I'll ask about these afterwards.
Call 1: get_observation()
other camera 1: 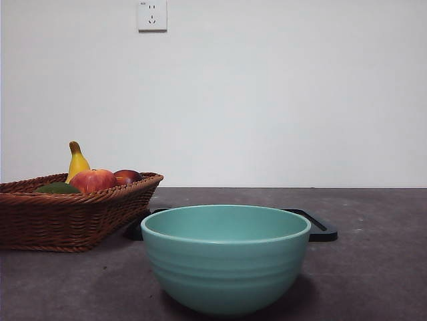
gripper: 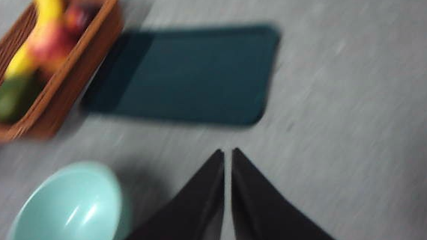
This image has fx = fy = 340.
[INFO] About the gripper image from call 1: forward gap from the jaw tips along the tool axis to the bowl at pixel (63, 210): 0.182 m
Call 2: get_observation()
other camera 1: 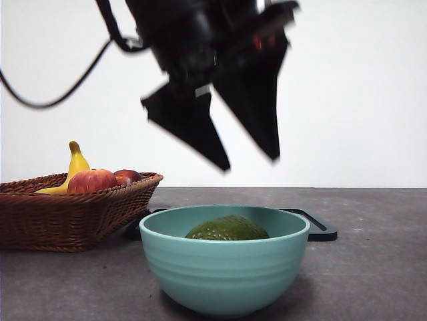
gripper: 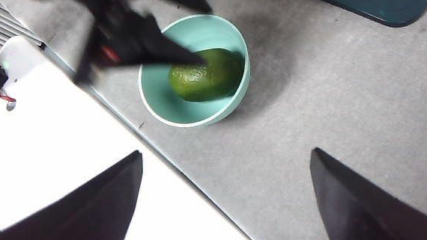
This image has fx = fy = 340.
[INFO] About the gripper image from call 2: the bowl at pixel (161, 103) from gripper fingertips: 0.240 m
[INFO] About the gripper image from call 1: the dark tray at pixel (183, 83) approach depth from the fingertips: 0.306 m
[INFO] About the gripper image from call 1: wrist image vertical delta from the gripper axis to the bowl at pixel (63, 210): Down 0.189 m
